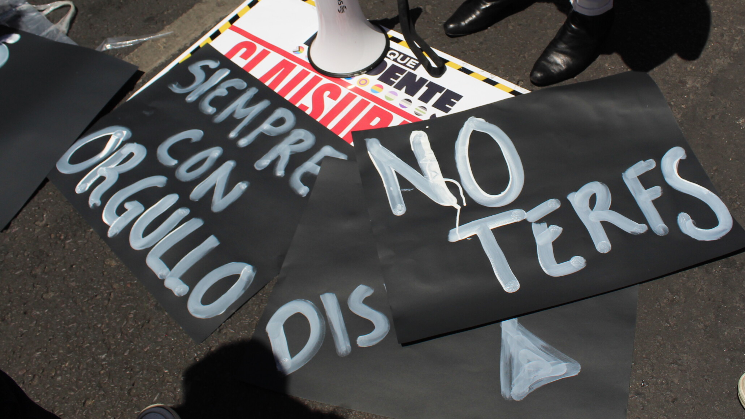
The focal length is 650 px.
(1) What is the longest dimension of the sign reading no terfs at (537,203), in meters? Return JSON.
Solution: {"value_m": 0.61}
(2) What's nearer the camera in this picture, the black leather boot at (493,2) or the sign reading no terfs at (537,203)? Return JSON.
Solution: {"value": "sign reading no terfs"}
